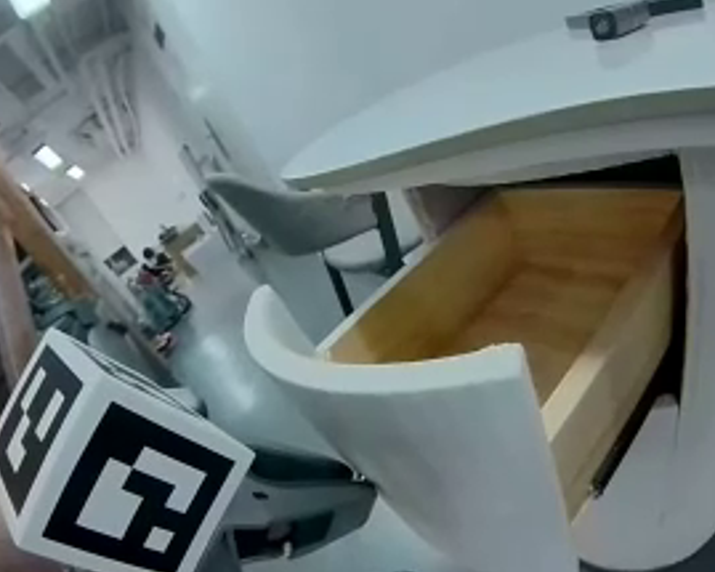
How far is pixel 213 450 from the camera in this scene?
12.7 centimetres

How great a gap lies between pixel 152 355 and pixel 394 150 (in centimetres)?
213.5

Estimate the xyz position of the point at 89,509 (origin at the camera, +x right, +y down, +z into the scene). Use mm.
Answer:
(-85, 64, 100)

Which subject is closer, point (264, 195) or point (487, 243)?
point (487, 243)

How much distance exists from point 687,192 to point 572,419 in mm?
158

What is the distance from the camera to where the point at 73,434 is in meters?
0.10

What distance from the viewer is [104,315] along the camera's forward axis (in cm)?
176.9

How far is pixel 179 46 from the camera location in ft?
8.10

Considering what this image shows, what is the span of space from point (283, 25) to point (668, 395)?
1.59 m

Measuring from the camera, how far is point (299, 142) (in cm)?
190.1

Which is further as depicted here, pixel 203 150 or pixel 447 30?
pixel 203 150

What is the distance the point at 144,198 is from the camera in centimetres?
452.8

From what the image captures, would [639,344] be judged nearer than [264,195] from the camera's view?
Yes

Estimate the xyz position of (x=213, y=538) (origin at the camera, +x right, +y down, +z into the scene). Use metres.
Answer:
(-0.057, 0.094, 0.131)

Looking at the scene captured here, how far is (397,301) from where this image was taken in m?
0.39

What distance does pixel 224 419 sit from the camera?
5.381 ft

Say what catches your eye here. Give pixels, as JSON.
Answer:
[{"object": "drawer", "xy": [514, 344]}]

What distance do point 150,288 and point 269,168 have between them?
1.60m
